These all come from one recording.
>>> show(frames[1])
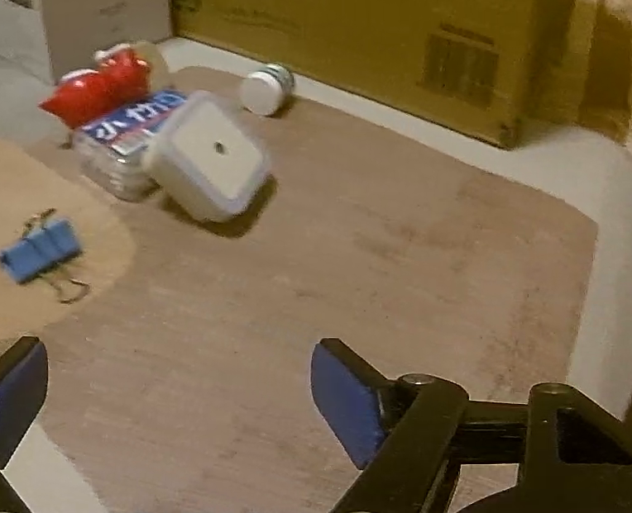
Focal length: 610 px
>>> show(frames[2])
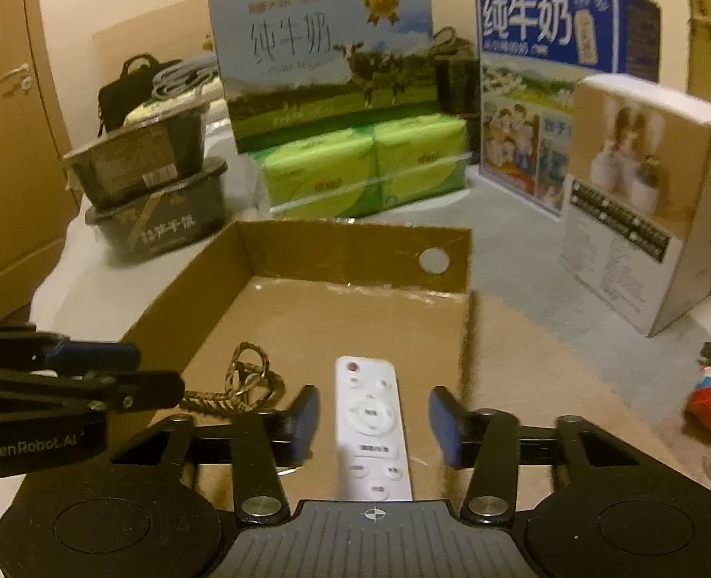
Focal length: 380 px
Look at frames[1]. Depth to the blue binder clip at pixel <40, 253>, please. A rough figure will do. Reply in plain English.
About 301 millimeters.
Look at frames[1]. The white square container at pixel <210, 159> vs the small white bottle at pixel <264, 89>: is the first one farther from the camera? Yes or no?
no
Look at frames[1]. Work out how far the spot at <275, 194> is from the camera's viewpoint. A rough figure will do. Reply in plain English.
The camera is 374 millimeters from the spot at <275, 194>.
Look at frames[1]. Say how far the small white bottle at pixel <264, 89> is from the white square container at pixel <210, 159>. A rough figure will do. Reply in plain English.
Best guess: 115 millimeters.
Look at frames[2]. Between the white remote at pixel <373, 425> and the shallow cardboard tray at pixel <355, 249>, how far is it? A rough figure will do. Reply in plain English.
My estimate is 156 millimeters.
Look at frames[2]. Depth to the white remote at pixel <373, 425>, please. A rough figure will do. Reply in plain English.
Close to 211 millimeters.
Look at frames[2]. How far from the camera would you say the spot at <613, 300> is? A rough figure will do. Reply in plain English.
About 278 millimeters.
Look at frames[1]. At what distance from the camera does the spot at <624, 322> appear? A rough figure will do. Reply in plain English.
It's roughly 356 millimeters from the lens.
